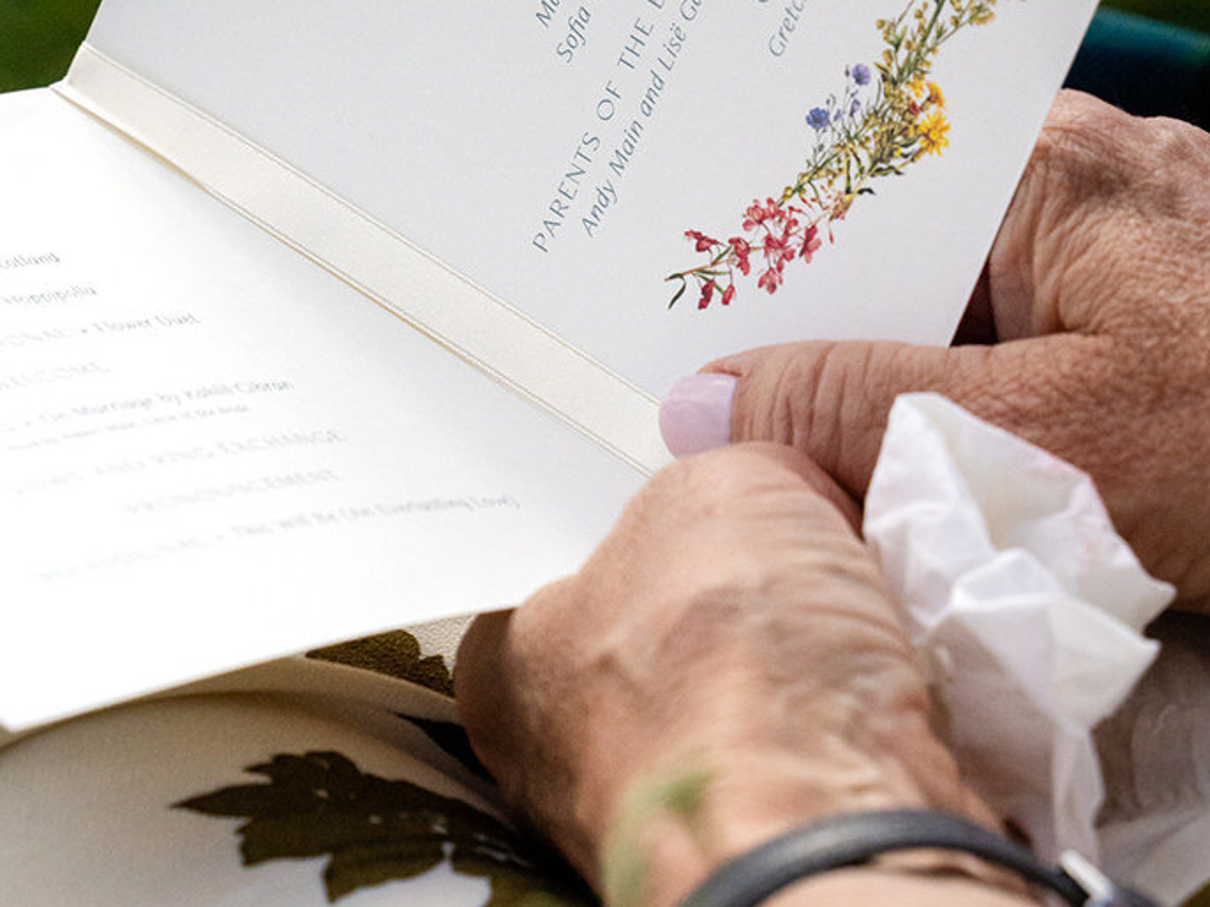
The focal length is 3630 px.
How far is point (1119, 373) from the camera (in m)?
0.504
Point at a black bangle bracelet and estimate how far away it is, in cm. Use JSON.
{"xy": [852, 846], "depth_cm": 42.5}
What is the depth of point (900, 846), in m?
0.427
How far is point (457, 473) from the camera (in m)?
0.524
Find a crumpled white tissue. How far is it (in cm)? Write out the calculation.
Location: (1013, 607)
Endpoints: (939, 397), (1096, 853)
Apparent size = √((1096 - 939)² + (853 - 397)²) = 482 px
Actual size ≈ 6.3 cm
Depth = focal length × actual size / apparent size = 3630 × 6.3 / 482 = 47.4 cm
